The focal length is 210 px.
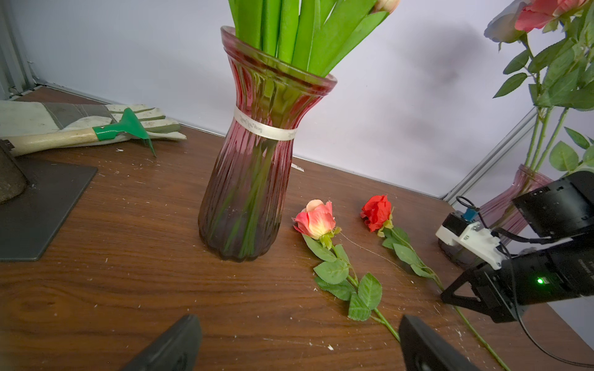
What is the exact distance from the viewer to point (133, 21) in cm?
37.5

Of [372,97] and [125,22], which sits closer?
[125,22]

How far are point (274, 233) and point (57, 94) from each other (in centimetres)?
50.5

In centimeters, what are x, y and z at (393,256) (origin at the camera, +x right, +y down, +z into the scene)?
(18.8, 10.1, 40.7)

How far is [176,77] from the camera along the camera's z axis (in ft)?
1.432

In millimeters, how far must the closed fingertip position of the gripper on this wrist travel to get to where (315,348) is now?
171

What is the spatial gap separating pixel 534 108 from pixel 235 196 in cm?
90.9

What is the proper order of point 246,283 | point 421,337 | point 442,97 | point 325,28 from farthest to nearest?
point 442,97
point 246,283
point 325,28
point 421,337

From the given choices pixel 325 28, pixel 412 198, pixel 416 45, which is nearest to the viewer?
pixel 325 28

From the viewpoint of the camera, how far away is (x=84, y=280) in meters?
0.196

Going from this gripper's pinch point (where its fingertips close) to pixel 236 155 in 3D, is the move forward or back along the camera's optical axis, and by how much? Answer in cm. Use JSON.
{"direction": "forward", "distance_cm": 10.6}

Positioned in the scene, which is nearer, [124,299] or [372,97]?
[124,299]

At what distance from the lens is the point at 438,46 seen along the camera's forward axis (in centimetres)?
47.3

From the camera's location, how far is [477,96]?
0.566 m

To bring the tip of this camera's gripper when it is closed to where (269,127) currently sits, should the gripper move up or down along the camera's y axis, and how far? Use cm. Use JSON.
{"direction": "up", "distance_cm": 11.1}

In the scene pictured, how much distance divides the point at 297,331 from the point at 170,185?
0.883 ft

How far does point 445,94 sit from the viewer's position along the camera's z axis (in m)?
0.548

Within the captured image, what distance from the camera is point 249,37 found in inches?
6.10

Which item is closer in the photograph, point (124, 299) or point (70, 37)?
point (124, 299)

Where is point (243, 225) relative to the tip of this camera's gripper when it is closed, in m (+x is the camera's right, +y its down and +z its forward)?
(-0.061, -0.025, 0.139)

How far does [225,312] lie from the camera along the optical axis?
0.223 meters

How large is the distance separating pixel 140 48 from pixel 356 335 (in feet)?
1.931

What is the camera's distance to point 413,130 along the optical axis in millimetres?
600

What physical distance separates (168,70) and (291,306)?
484 mm

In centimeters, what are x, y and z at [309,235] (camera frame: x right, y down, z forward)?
(2.0, 5.2, 33.4)

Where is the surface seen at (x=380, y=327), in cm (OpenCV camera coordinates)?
(11.3, 16.0, 28.3)

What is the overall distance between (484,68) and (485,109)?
120mm
